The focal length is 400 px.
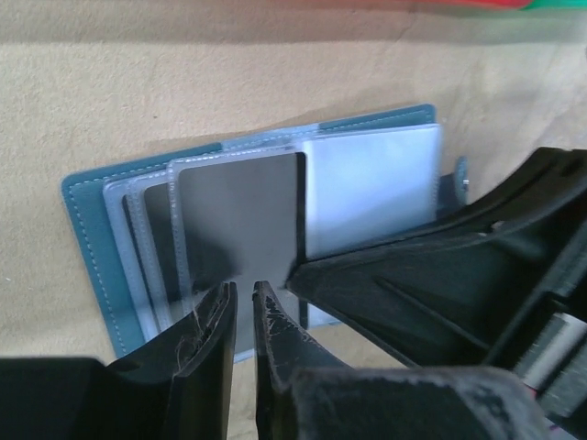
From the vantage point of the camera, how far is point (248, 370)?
0.197 metres

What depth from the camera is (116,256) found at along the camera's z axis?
0.462 ft

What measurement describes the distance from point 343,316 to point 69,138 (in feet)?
0.410

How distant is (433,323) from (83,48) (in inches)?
6.30

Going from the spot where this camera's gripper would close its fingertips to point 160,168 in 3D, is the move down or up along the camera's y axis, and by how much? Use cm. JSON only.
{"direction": "up", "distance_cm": 4.5}

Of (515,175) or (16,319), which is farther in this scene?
(515,175)

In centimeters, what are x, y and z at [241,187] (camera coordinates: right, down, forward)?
(-2.1, -1.3, 15.5)

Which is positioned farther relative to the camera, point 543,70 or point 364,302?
point 543,70

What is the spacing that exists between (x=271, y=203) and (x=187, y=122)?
4.6 cm

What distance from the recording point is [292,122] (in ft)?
0.542

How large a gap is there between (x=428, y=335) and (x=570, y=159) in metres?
0.083

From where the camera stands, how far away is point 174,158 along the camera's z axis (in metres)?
0.143

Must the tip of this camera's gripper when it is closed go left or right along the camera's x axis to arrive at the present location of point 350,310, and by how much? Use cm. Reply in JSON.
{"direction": "right", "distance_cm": 4.3}

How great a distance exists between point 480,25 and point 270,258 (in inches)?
6.27

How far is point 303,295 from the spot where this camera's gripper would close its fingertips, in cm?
3.4

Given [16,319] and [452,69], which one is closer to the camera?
[16,319]

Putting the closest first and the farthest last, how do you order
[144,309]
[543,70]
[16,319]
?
[16,319], [144,309], [543,70]

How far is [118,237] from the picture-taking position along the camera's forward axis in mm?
138

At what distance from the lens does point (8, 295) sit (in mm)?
127

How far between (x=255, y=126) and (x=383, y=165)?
6.0 centimetres

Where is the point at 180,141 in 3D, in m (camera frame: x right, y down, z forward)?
(-0.042, -0.029, 0.142)

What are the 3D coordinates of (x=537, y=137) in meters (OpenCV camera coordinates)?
(0.157, -0.053, 0.266)

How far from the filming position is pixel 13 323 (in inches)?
5.13

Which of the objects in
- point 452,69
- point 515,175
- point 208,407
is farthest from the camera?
point 452,69

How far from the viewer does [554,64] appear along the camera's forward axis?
250mm

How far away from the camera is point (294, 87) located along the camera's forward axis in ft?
0.528

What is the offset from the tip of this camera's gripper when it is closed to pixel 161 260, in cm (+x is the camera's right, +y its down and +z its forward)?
(-3.2, -1.1, 0.1)
